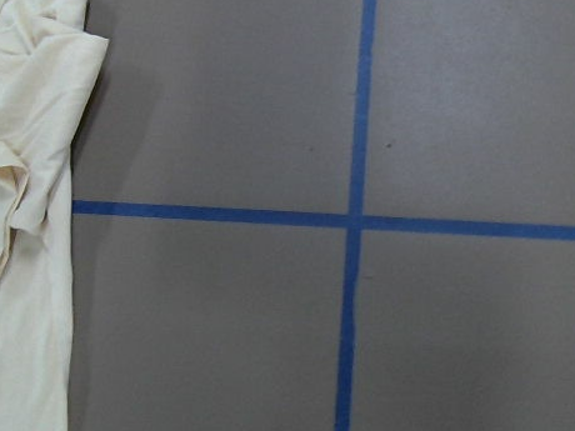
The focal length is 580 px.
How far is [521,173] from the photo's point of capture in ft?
1.22

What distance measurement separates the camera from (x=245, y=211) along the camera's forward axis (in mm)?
385

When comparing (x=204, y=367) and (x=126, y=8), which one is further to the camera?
(x=126, y=8)

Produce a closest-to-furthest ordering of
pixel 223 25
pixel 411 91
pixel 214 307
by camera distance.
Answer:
pixel 214 307, pixel 411 91, pixel 223 25

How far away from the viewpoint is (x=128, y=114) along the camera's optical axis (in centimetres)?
41.6

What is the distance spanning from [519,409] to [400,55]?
242 mm

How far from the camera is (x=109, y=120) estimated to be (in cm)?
41.6

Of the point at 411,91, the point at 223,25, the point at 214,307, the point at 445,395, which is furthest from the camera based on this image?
the point at 223,25

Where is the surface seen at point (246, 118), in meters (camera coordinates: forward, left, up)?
(0.404, 0.028, 0.067)

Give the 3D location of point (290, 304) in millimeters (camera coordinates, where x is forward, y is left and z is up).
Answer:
(364, -2, -56)

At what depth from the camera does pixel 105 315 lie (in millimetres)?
377

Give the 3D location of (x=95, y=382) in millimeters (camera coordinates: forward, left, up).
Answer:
(366, 122, -107)

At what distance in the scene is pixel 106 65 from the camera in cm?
42.9

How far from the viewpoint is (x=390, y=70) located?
402mm

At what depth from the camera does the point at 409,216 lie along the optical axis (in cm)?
37.1

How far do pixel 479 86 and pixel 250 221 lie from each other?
0.18 m

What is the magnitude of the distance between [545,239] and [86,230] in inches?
11.79

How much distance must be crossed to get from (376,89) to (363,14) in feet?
0.20

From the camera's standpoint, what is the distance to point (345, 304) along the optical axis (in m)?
0.36

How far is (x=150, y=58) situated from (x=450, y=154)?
0.735ft

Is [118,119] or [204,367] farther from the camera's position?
[118,119]

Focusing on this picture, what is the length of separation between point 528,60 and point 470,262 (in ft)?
0.48

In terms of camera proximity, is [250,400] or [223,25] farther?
[223,25]
